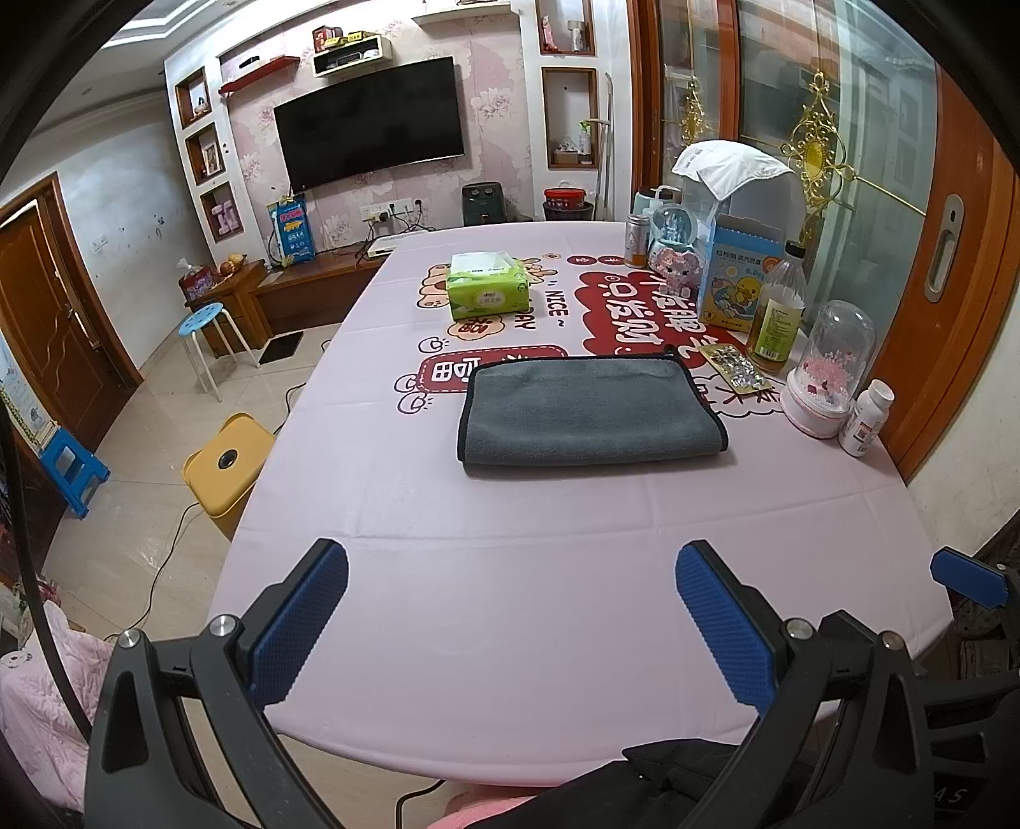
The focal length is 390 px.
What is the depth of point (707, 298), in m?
0.569
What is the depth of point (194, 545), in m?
1.186
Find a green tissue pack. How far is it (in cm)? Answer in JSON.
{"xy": [488, 291], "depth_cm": 61.7}
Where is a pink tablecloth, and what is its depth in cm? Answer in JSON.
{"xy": [510, 574], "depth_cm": 34.0}
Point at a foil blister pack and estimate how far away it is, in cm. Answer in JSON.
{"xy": [734, 370], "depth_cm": 50.4}
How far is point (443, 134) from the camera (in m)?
1.703
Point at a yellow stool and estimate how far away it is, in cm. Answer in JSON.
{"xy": [227, 463], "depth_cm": 88.2}
